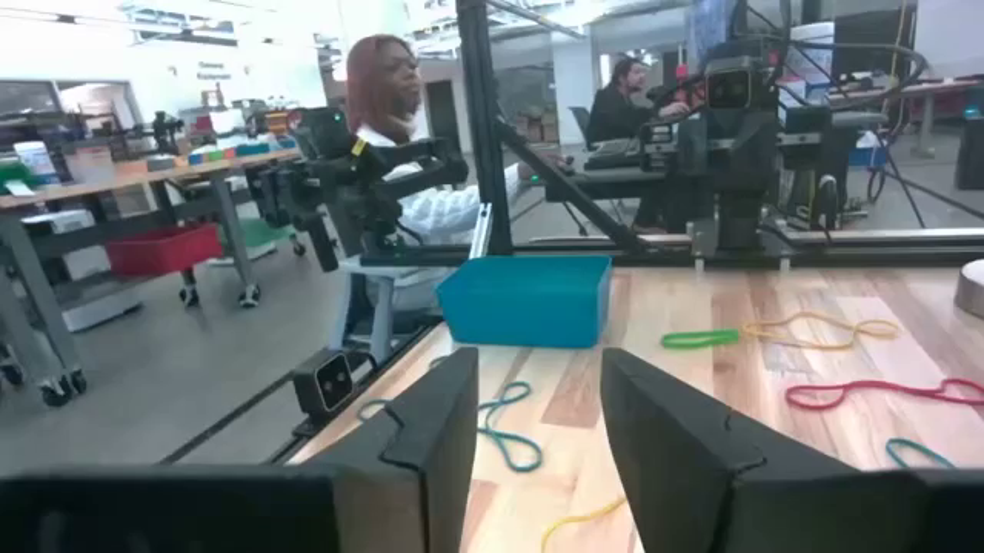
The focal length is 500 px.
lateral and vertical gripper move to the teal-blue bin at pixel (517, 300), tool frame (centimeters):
1.1 to the right; 14.9 down
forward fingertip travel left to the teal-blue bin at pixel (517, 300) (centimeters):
38.8
